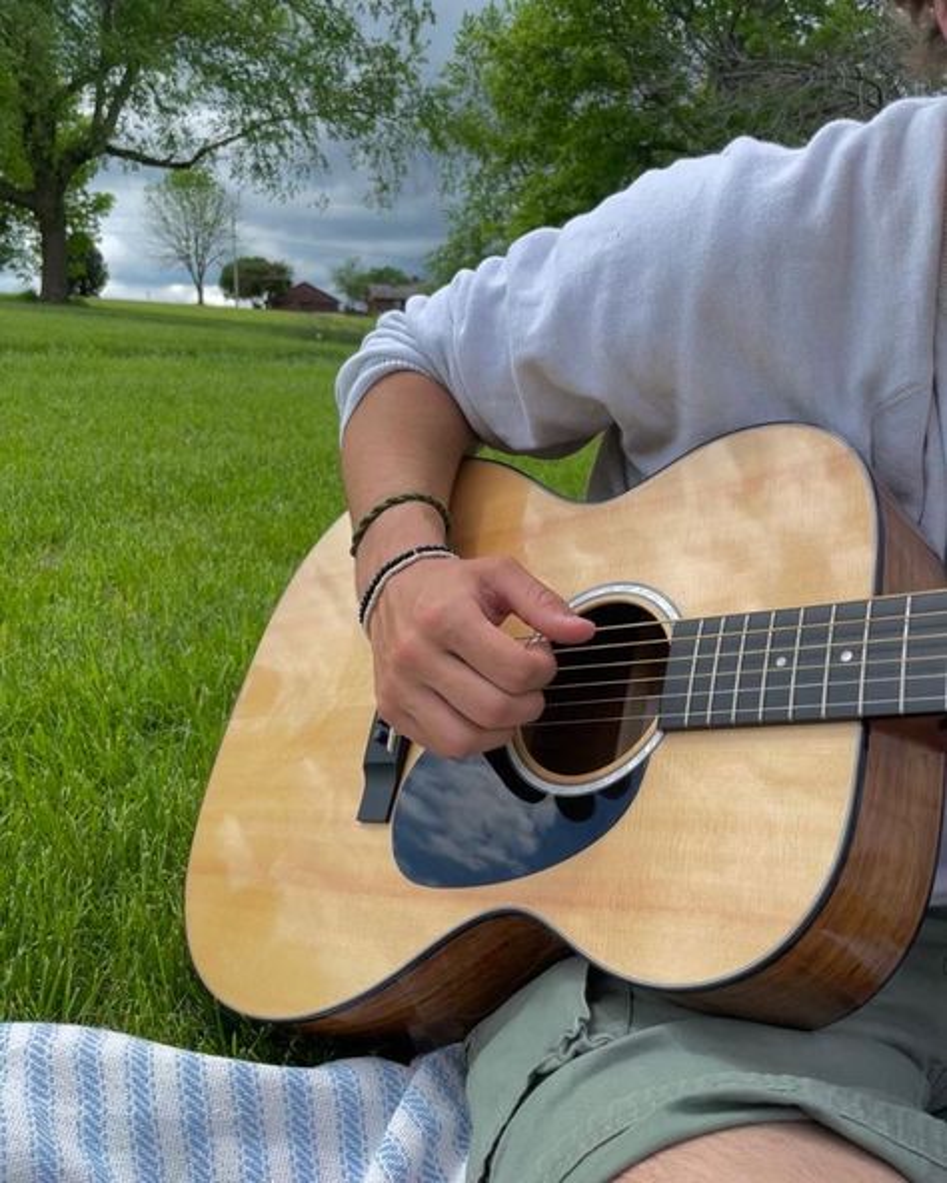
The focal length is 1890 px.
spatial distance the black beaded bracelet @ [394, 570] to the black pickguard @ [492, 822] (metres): 0.2
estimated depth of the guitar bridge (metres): 1.3
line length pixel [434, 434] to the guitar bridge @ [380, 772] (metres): 0.3
